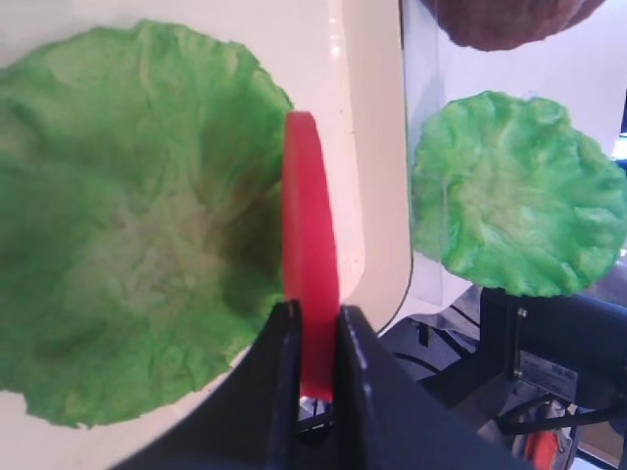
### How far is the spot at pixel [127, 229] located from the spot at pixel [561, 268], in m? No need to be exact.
About 0.22 metres.

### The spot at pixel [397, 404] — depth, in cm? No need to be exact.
I'd estimate 7 centimetres.

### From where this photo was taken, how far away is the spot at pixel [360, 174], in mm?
Close to 248 millimetres.

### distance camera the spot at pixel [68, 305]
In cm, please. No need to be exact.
Estimated at 13 centimetres.

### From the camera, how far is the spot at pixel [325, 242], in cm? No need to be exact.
It's 10 centimetres away.

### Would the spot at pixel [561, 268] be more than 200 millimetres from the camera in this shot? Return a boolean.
true

